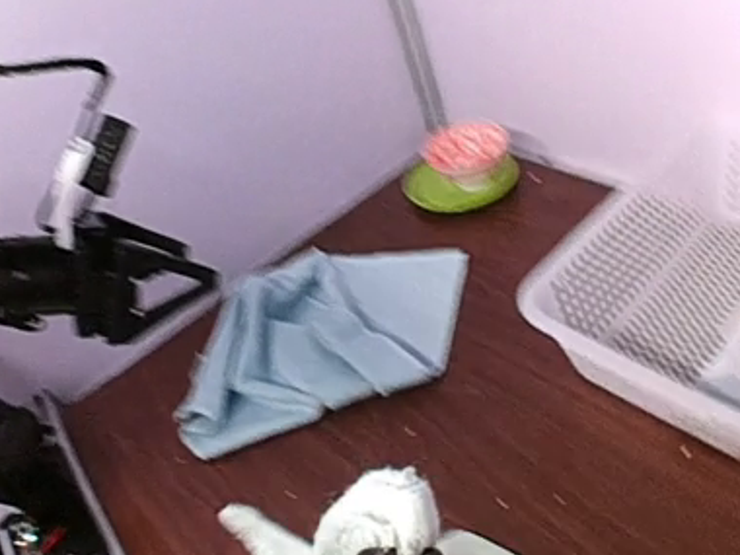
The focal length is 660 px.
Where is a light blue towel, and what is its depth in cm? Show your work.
Position in the image: (324, 332)
Opposite edges: (194, 379), (461, 282)
Apparent size = √((461 - 194)² + (379 - 282)²) = 284 px
True size ≈ 31.2 cm
Distance from the camera = focal length × true size / apparent size = 660 × 31.2 / 284 = 72.5 cm
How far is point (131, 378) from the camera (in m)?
0.76
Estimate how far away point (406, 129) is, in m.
1.06
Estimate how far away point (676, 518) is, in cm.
44.6
